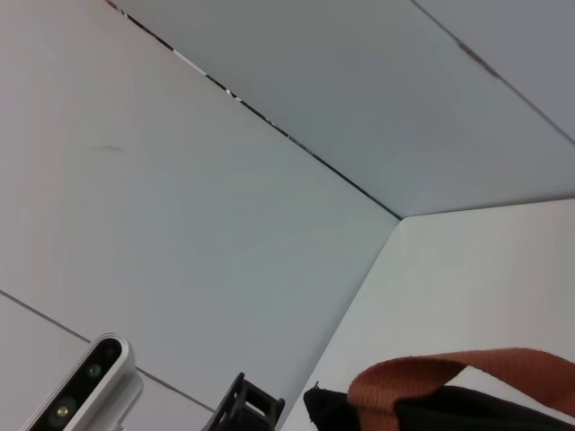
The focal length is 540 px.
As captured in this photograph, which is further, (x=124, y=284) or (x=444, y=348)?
(x=124, y=284)

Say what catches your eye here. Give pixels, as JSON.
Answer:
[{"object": "strap", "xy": [517, 365]}]

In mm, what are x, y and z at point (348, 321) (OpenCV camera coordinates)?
(81, 154, 807)

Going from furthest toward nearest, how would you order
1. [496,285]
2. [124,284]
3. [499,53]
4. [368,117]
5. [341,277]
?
[341,277] > [124,284] > [368,117] > [496,285] > [499,53]

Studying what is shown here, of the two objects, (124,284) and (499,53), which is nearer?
(499,53)

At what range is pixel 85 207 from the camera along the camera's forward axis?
725 mm

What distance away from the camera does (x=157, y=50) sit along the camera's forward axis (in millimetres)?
763

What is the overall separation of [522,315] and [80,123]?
0.582m

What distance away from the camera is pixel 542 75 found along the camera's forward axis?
42.5 cm

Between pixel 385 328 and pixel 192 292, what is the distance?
271mm

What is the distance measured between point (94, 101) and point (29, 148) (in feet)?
0.341

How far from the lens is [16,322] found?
27.27 inches

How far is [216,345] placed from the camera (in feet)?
2.538

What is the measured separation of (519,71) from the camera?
17.14 inches

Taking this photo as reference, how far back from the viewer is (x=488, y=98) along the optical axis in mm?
486

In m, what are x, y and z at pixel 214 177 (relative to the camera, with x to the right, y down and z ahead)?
(-0.114, -0.058, 0.783)

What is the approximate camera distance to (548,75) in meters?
0.421

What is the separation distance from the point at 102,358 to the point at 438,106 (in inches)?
15.37
